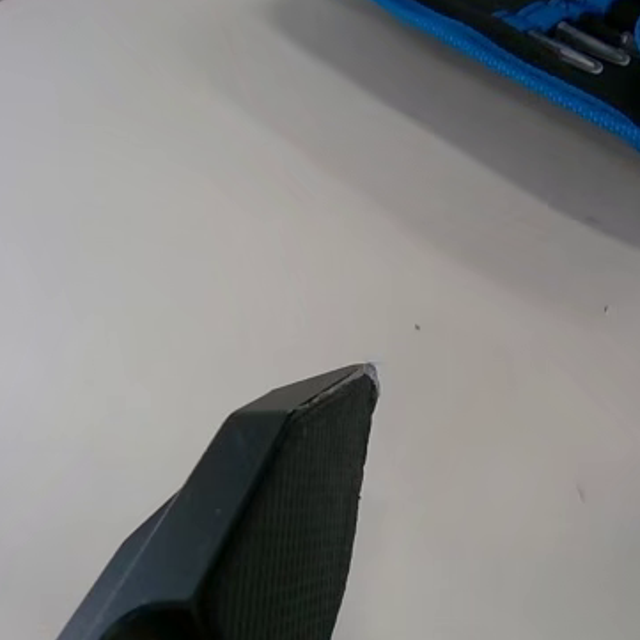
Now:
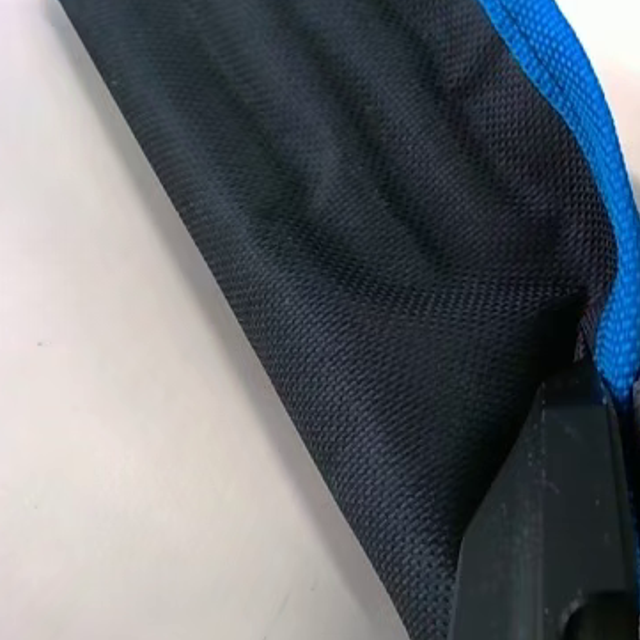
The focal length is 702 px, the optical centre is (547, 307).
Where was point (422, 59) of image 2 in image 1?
out of view
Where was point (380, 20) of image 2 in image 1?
out of view
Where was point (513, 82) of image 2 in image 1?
out of view
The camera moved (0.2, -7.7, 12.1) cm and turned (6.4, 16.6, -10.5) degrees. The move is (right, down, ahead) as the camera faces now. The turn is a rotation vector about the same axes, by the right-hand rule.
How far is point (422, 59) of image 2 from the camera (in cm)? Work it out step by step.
Same point in image 1: out of view, so can't triangulate
Depth: about 12.5 cm
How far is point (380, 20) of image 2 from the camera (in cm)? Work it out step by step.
Same point in image 1: out of view, so can't triangulate
Depth: about 13.2 cm
